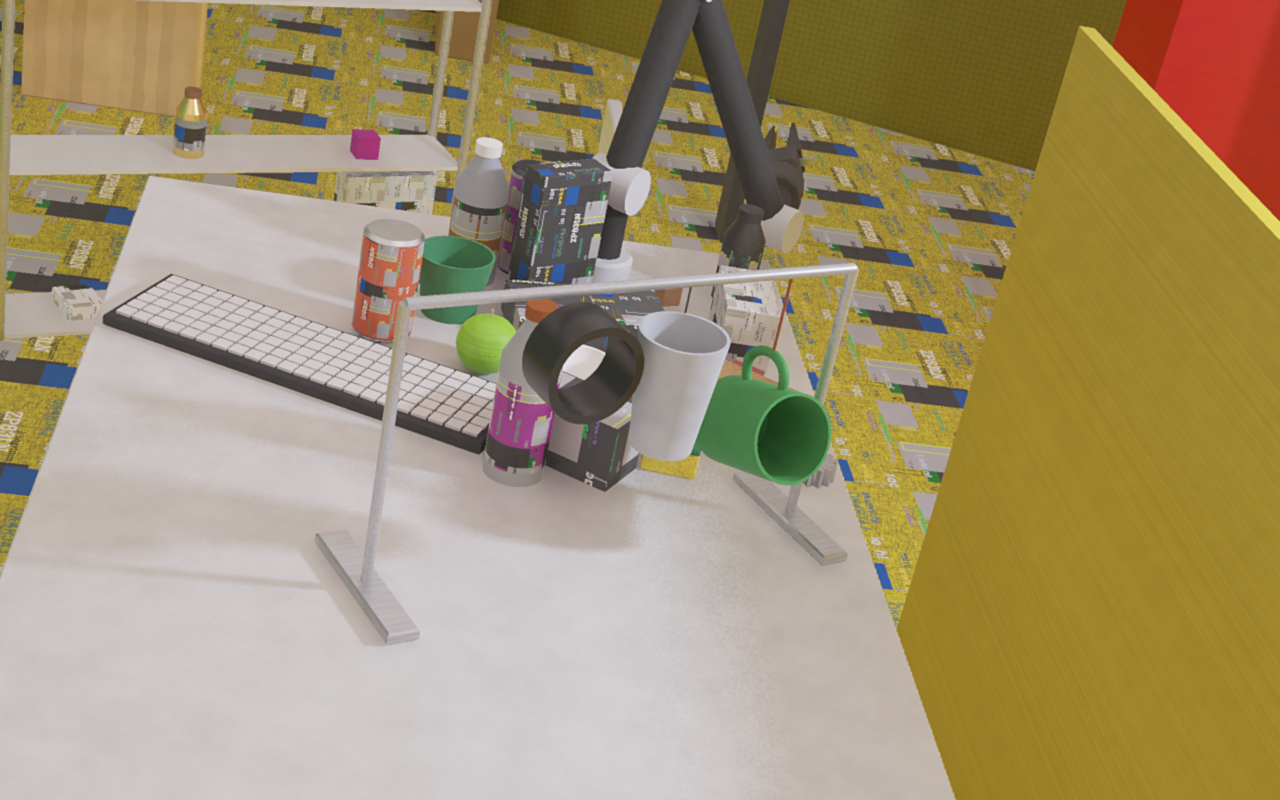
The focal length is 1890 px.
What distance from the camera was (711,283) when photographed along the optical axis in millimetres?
1665

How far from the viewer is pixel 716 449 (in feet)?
5.845

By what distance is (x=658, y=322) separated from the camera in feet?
5.465

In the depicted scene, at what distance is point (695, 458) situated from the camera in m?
1.906

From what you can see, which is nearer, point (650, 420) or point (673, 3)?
point (650, 420)

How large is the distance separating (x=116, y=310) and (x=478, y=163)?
1.470ft

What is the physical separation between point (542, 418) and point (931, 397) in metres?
2.128

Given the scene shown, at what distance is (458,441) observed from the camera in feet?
6.177

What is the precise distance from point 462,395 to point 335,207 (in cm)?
50.6

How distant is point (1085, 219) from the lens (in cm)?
225.8

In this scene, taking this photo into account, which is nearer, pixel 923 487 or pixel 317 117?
pixel 923 487

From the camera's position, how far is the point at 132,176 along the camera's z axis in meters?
4.054

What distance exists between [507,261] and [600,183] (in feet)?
0.544

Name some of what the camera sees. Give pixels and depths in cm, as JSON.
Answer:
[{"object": "can", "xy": [386, 277], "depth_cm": 201.5}, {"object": "cup", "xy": [675, 382], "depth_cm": 161.9}]

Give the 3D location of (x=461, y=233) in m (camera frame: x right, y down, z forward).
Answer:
(-0.207, -0.193, 2.194)

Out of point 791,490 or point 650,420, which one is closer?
point 650,420

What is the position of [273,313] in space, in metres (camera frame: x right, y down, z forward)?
(-0.394, -0.093, 2.033)

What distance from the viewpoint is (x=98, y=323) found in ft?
6.484
